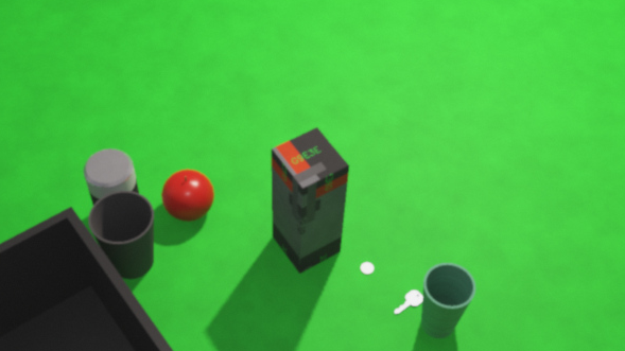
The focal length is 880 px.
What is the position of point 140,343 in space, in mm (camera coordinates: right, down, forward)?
(-210, 205, 1080)

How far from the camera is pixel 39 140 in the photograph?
1371mm

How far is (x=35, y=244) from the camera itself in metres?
1.081

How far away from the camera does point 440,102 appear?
1.444 m

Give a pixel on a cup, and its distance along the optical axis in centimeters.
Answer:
[123,225], 122.7 centimeters

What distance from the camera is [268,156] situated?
1366 mm

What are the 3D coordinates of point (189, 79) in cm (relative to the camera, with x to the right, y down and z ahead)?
(-20.3, -15.9, 145.8)

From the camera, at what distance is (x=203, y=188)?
1249 millimetres

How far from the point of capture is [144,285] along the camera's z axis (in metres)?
1.223

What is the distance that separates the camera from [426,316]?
1.155 metres

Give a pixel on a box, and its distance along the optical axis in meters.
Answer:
[308, 198], 1.103 meters

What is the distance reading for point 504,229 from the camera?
1.296 m
